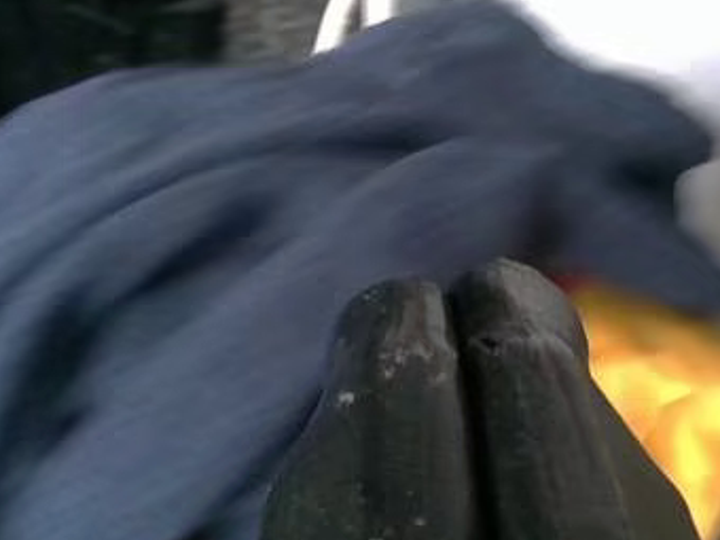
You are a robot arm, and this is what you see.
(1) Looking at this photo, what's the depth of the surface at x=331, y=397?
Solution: ~7.4 centimetres
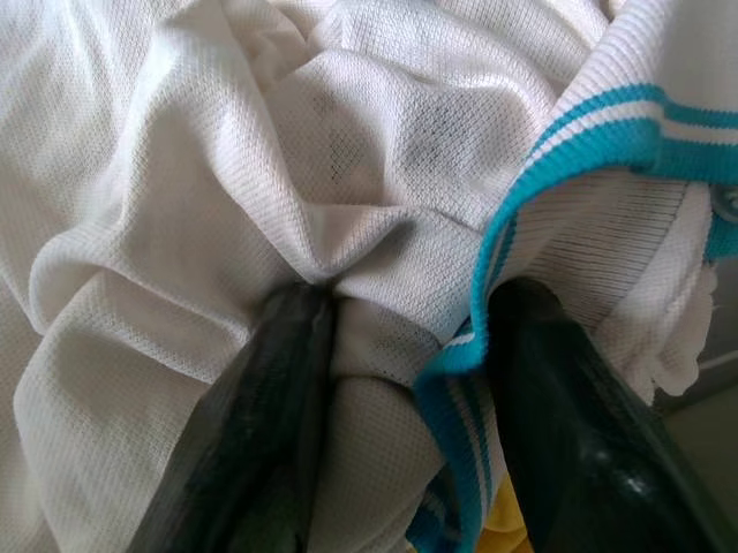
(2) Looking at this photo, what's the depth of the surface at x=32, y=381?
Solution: ~7.5 centimetres
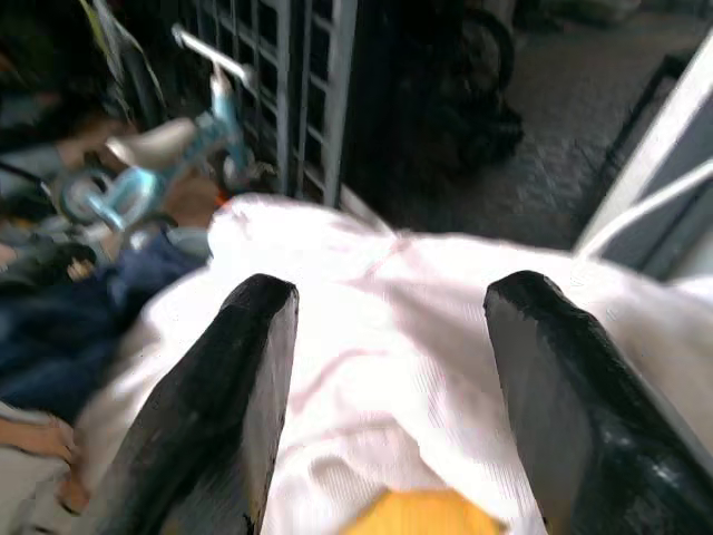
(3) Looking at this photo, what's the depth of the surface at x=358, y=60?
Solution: ~93.8 centimetres
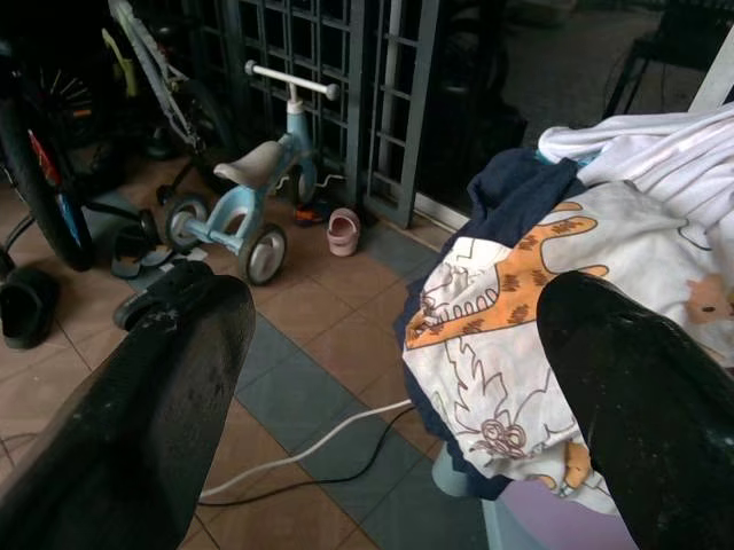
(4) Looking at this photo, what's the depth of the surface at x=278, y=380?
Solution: ~105.1 centimetres
